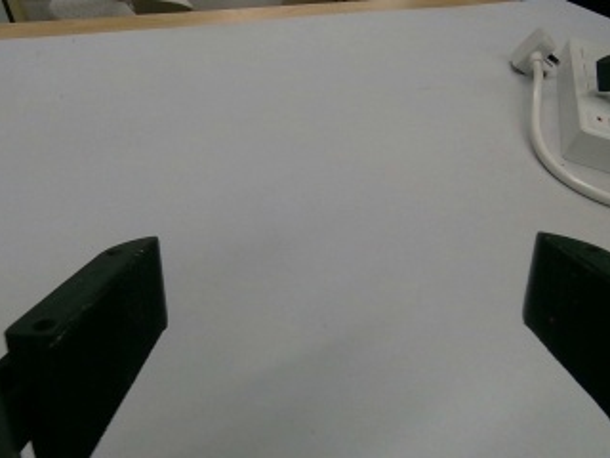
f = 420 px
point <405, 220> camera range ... 23.3 cm
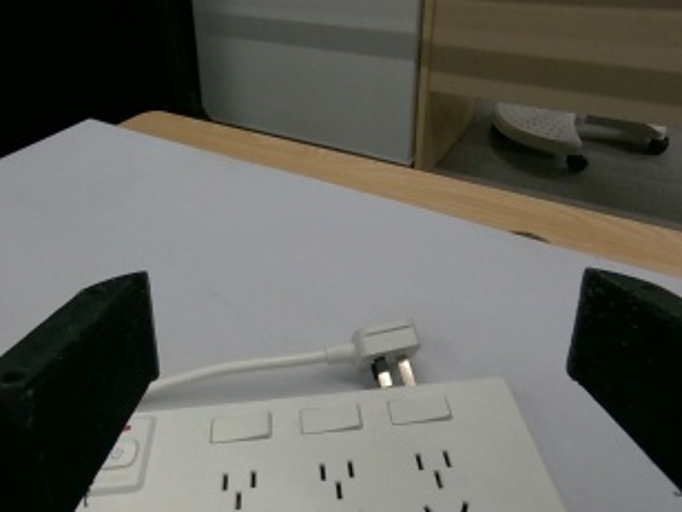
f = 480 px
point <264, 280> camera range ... 35.6 cm
